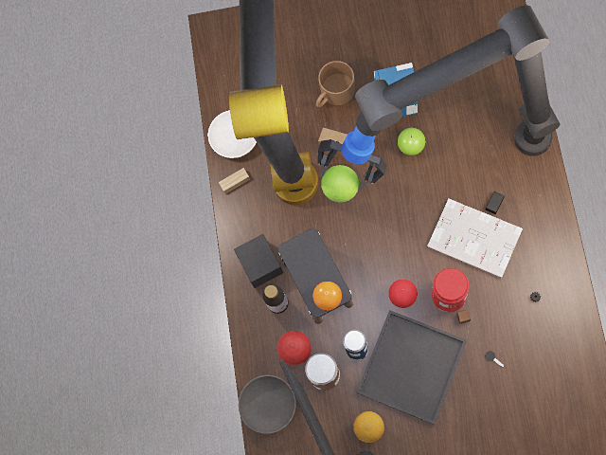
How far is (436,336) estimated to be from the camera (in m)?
2.503

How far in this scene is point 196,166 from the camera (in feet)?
11.610

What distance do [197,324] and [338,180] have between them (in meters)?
1.265

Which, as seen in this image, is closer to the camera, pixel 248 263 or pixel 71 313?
pixel 248 263

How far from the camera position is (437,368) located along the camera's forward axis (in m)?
2.481

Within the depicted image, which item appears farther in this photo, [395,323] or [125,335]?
[125,335]

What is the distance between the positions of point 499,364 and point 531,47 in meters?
0.848

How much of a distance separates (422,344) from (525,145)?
55.7 centimetres

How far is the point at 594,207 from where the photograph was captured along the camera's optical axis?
3363 mm

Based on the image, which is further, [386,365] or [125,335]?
[125,335]

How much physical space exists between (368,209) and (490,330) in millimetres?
422

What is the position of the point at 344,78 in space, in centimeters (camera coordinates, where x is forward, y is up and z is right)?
(270.8, 38.9, 10.7)

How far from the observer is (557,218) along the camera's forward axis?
2.554m

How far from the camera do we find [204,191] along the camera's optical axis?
138.22 inches

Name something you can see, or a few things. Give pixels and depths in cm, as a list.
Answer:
- block (494, 203): 256.1 cm

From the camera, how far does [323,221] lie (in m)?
2.612

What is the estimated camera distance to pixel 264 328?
100.50 inches

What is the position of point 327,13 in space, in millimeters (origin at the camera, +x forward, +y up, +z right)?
(2768, 569, 64)
